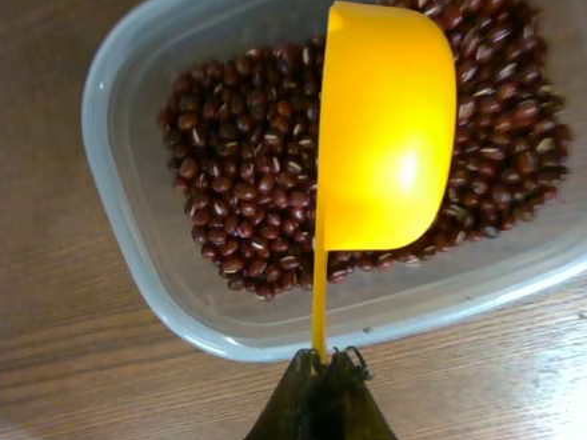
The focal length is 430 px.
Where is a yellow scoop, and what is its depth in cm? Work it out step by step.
Position in the image: (388, 76)
Endpoints: (319, 180), (443, 189)
Apparent size = sqrt((443 - 319)^2 + (189 - 180)^2) = 124 px
True size ≈ 3.2 cm
Depth = focal length * true size / apparent size = 430 * 3.2 / 124 = 11.1 cm
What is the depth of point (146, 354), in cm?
22.4
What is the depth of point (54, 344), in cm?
23.0
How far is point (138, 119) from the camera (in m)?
0.14
